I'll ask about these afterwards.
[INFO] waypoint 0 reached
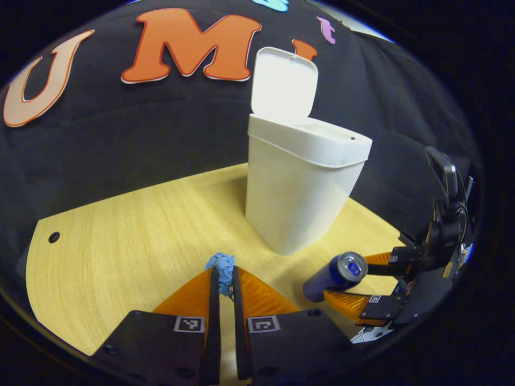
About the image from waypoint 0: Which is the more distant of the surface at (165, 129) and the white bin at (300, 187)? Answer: The surface at (165, 129)
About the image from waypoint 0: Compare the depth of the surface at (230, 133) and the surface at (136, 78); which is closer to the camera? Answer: The surface at (136, 78)
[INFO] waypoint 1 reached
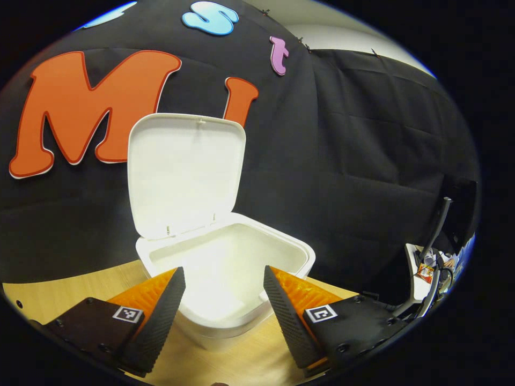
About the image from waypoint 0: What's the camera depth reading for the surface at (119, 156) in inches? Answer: 13.0 in
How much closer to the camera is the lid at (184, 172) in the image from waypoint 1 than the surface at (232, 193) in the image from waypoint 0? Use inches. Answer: 11.8 in
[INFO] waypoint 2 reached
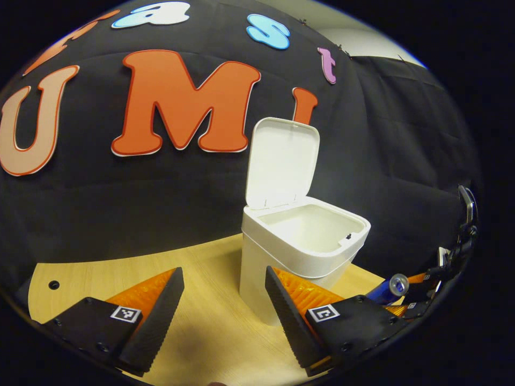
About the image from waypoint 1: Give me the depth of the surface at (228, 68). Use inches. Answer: 15.4 in
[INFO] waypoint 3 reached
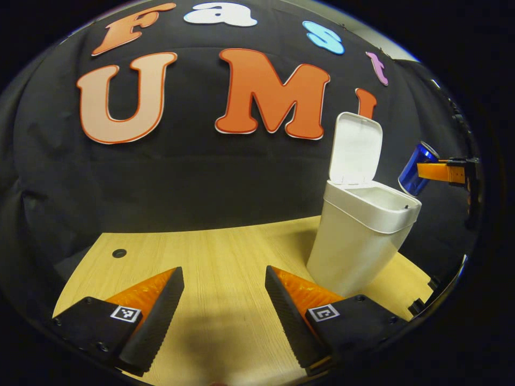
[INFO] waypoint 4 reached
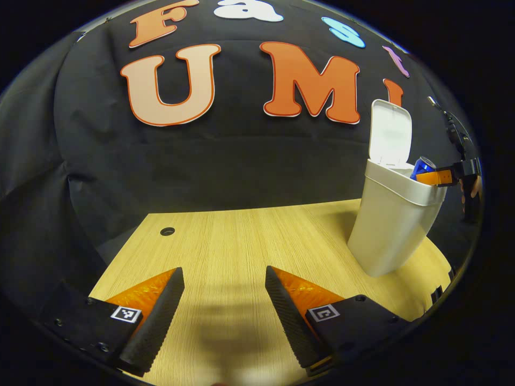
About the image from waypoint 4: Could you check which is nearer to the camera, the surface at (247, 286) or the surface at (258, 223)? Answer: The surface at (247, 286)
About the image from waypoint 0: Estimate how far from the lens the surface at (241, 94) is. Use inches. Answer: 17.1 in
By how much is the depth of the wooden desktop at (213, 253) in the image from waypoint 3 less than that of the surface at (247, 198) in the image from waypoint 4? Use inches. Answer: 4.6 in
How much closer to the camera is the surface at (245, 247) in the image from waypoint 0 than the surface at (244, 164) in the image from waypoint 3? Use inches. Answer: 4.7 in
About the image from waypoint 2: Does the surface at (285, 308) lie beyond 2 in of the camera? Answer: Yes
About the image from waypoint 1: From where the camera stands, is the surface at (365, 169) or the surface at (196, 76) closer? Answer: The surface at (196, 76)
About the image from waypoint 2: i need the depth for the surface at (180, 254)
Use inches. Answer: 19.1 in
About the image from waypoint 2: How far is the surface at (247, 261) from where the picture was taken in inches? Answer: 12.2 in
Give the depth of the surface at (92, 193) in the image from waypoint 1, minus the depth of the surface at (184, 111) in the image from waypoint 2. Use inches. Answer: -3.8 in
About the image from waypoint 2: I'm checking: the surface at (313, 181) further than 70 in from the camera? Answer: No
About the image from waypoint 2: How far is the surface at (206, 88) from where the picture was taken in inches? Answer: 13.0 in
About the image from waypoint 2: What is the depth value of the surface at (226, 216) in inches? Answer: 21.4 in
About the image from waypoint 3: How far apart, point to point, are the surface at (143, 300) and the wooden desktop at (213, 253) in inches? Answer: 17.4 in
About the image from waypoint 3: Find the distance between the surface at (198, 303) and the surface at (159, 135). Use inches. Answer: 19.2 in
